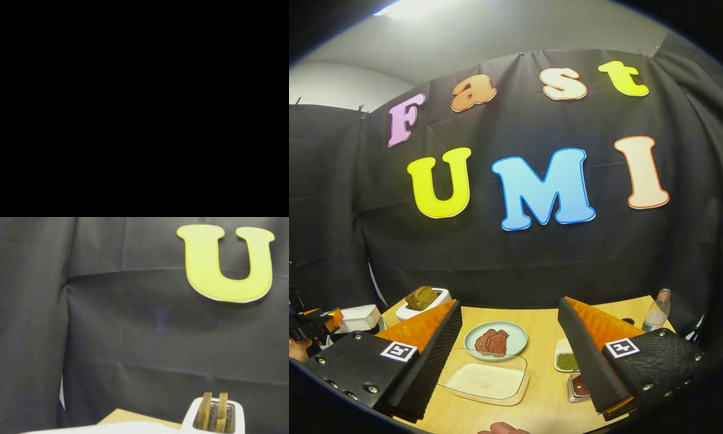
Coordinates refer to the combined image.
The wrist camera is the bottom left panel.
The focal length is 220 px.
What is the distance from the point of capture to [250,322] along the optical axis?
593 mm

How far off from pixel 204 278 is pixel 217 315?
137 millimetres

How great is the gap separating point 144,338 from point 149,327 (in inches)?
1.87

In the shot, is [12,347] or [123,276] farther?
[123,276]

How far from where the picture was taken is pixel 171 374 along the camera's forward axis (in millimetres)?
682

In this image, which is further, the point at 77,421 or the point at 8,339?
the point at 77,421

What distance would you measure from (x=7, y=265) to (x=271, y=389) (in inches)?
38.58

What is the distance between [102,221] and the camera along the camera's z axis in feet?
2.695

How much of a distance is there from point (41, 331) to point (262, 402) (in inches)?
32.27

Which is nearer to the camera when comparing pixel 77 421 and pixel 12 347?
pixel 12 347

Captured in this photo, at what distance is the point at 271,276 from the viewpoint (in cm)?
56.7

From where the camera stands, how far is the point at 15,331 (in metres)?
0.621

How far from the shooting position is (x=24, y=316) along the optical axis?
2.148ft

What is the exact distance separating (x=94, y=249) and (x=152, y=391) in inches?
26.51

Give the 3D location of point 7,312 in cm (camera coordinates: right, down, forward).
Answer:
(-44.9, -6.5, 59.6)

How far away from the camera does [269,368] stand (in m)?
0.563

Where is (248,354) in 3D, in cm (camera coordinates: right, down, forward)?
(32.3, 8.5, 59.3)

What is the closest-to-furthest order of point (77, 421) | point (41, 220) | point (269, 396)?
point (269, 396)
point (41, 220)
point (77, 421)

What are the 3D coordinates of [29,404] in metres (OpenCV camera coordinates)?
(-0.414, 0.320, 0.638)

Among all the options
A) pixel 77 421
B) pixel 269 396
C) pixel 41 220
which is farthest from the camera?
pixel 77 421

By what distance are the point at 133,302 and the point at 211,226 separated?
42.6cm

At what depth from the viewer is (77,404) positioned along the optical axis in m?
0.830

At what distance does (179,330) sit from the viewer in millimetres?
681
